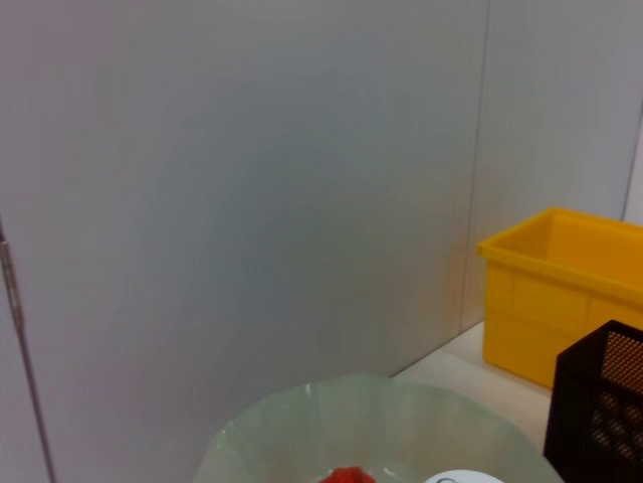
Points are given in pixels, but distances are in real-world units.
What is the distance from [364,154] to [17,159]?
237 mm

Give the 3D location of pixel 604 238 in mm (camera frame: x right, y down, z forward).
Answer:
(269, -4, 575)

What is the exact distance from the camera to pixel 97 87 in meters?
0.294

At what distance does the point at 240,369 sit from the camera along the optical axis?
0.412 meters

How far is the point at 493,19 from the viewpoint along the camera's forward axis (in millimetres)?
512

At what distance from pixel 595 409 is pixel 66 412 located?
0.988 ft

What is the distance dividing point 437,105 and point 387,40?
83 mm

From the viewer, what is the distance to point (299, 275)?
1.405 ft

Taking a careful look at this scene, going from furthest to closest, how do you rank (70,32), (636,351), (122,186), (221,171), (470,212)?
(470,212)
(636,351)
(221,171)
(122,186)
(70,32)

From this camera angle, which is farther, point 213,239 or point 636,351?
point 636,351

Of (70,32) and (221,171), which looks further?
(221,171)

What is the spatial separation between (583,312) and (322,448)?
22.7 centimetres

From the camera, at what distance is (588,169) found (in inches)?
29.19

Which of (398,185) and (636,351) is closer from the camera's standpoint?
(636,351)

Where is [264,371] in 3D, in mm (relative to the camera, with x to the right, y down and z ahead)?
(-35, 90, 430)

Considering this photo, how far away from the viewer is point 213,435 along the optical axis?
414 millimetres

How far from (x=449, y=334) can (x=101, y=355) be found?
0.369 m

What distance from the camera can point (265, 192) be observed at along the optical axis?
1.262 ft

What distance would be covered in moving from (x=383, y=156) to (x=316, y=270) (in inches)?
3.92

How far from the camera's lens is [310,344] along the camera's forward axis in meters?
0.457

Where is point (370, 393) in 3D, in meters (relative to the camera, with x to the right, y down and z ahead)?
(0.040, 0.109, 0.444)

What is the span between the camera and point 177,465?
39.8 centimetres

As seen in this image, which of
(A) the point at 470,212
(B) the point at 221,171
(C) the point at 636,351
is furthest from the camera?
(A) the point at 470,212
